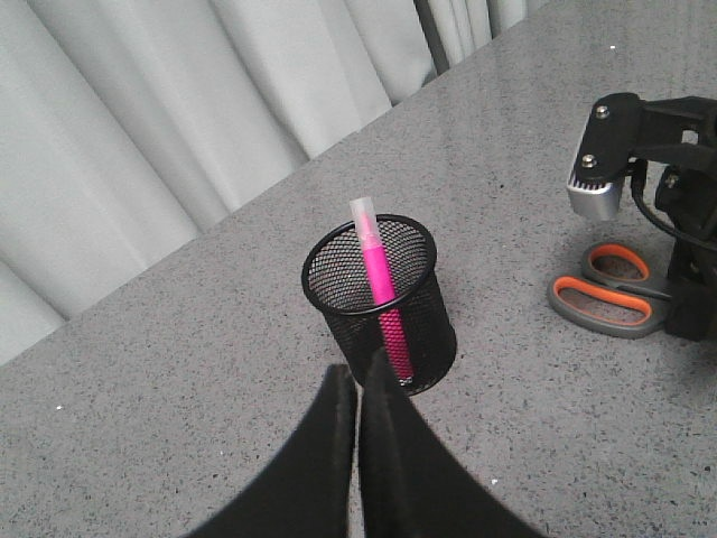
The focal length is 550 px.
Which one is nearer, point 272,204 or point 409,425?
point 409,425

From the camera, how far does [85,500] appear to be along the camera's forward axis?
0.394 m

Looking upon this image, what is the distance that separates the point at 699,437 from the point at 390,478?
1.013ft

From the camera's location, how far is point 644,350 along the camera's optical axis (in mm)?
356

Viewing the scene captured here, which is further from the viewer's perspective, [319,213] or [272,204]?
[272,204]

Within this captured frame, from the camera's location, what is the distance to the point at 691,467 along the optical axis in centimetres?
29.9

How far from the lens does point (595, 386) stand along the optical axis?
34.8 cm

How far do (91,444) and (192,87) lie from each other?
12.52 inches

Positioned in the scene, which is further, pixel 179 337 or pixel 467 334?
pixel 179 337

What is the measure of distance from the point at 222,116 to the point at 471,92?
0.968ft

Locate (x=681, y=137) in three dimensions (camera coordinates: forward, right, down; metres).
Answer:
(0.271, 0.157, -0.053)

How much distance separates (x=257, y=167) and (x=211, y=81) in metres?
0.107

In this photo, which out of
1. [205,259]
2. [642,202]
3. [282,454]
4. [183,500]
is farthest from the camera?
[205,259]

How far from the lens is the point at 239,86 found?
56.4cm

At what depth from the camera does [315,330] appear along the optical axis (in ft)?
1.478

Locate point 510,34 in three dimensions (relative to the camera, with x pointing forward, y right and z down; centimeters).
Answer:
(74.2, 20.1, -28.4)

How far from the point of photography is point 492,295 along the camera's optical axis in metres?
0.424

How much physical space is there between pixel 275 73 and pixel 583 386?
421 mm

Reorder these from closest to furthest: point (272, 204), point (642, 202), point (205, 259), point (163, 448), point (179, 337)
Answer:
point (642, 202) → point (163, 448) → point (179, 337) → point (205, 259) → point (272, 204)

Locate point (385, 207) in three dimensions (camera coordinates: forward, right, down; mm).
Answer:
(542, 26, -38)

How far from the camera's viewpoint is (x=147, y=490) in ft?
1.266

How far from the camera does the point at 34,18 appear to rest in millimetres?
434

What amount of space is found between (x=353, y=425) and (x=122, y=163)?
486 mm
